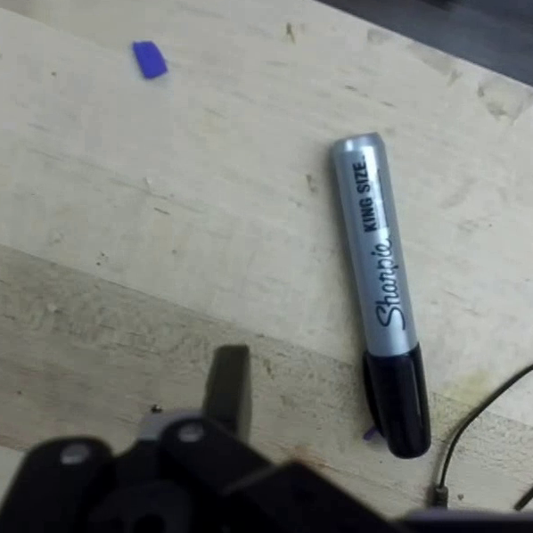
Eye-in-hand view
1. A card covers exactly one half of the image, left or right. Which half must it be if the smooth barrel is hidden?
right
2. In a coordinate system for this image where y increases upward, would the smooth barrel get a higher y value than the glossy plastic cap located at (397, 402)?
yes
3. If a marble started at the smooth barrel and rolled straight toward the left edge of the photo, would it cross the photo's centre line?
yes
4. Taking the top-left corner as the origin, which would have the maximum y pixel coordinate, the smooth barrel or the glossy plastic cap located at (397, 402)?
the glossy plastic cap
